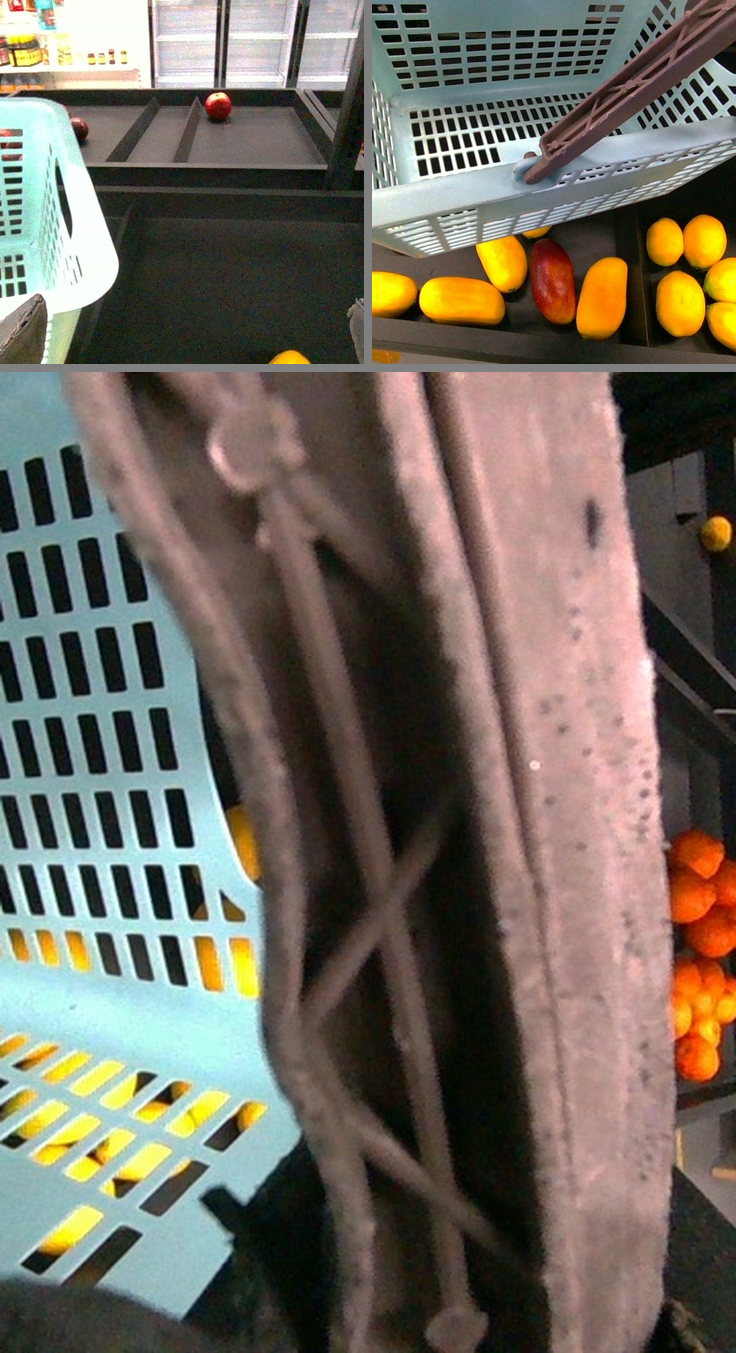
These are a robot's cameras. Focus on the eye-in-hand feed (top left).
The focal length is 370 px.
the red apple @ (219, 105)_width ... 9.7 centimetres.
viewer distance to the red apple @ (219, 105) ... 132.2 centimetres.
